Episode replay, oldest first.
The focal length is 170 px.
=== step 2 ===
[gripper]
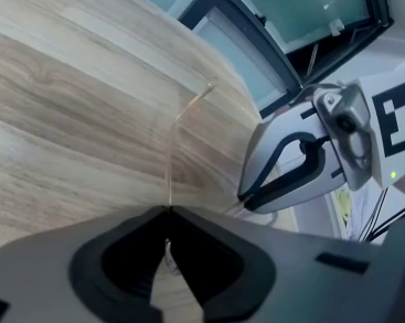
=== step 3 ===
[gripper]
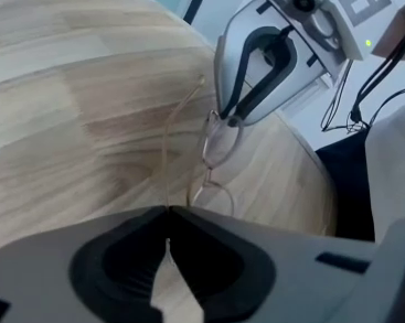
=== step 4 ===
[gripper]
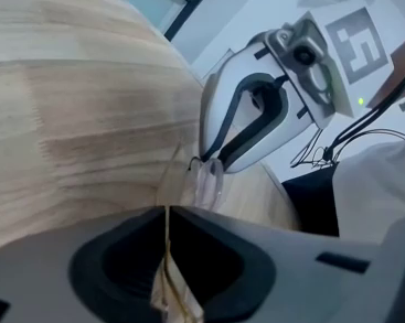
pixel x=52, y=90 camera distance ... 88 mm
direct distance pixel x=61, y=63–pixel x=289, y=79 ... 212 mm
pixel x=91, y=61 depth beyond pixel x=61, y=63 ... 28 mm
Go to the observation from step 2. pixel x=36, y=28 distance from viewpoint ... 76 mm
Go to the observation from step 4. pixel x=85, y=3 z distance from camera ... 159 mm
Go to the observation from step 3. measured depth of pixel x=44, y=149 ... 89 mm
